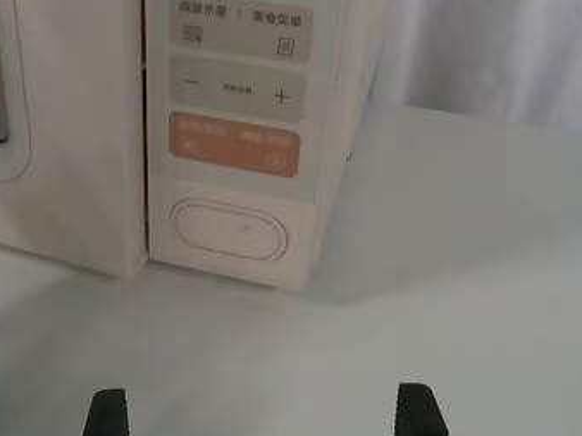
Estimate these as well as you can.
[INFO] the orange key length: 58 millimetres
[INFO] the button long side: 56 millimetres
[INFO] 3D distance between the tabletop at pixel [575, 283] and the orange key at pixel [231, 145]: 213 millimetres
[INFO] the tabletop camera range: 367 millimetres
